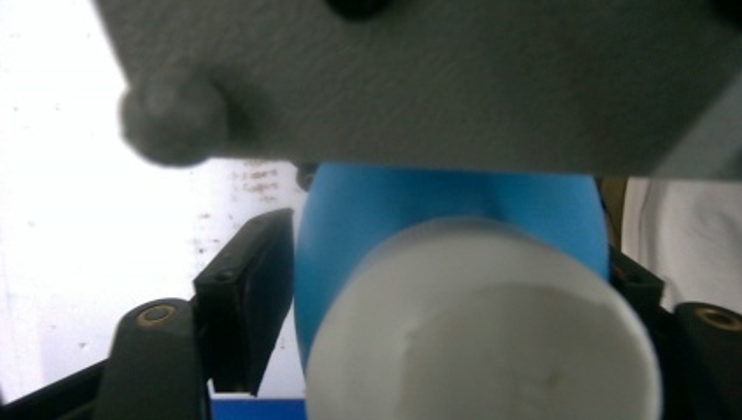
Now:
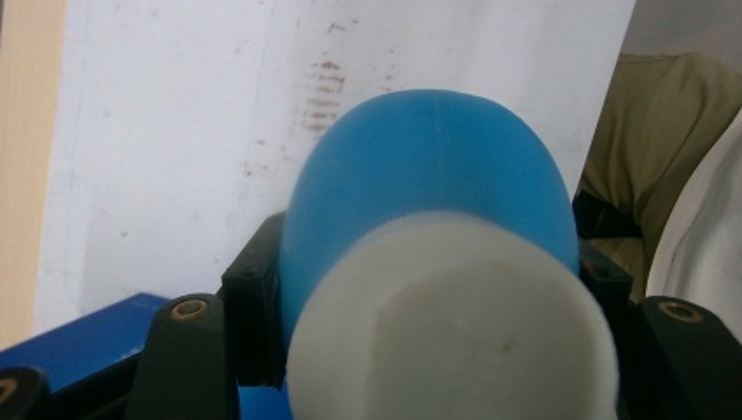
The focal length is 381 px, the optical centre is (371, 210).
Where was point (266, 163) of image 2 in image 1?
[217, 235]
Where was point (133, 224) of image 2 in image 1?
[90, 331]
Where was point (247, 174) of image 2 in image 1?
[200, 251]
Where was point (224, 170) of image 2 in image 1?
[175, 253]
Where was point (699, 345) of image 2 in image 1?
on the gripper
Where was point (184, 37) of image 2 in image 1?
[97, 125]
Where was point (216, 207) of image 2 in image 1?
[175, 292]
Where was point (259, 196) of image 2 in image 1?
hidden
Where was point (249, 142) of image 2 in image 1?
[193, 218]
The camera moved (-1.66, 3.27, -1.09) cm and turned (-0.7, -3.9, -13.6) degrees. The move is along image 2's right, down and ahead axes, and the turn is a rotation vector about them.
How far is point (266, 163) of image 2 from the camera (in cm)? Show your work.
In image 1: (217, 235)
Lens distortion: small
With the camera's turn undone = (217, 235) rotated by (0.7, 3.9, 13.6) degrees = (245, 197)
Shift in y = 197 - 163 = 34 px
Pixels from centre = 197 - 210 = -13 px
Depth = (focal length * move down - pixels from centre * move ahead) / shift = (381 * 3.27 - (-13) * (-1.09)) / 34 = (1245.87 - 14.17) / 34 = 1231.7 / 34 = 36.2 cm
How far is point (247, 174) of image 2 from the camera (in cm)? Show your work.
In image 1: (200, 251)
Lens distortion: small
With the camera's turn undone = (200, 251) rotated by (0.7, 3.9, 13.6) degrees = (226, 208)
Shift in y = 208 - 174 = 34 px
Pixels from centre = 208 - 210 = -2 px
Depth = (focal length * move down - pixels from centre * move ahead) / shift = (381 * 3.27 - (-2) * (-1.09)) / 34 = (1245.87 - 2.18) / 34 = 1243.69 / 34 = 36.6 cm
